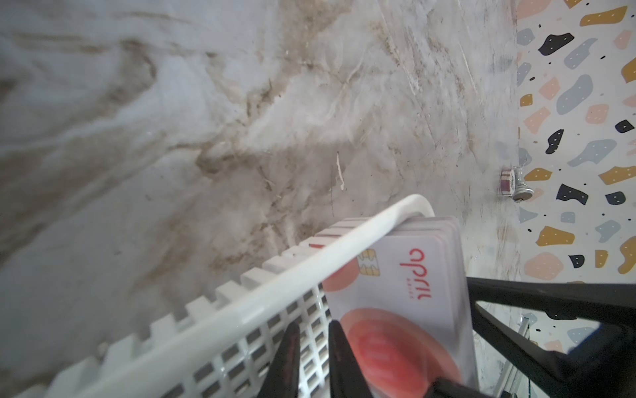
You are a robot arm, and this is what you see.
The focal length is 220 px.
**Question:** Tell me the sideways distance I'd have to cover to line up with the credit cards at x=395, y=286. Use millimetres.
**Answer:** right 32

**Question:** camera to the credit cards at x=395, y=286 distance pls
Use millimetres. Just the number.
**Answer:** 87

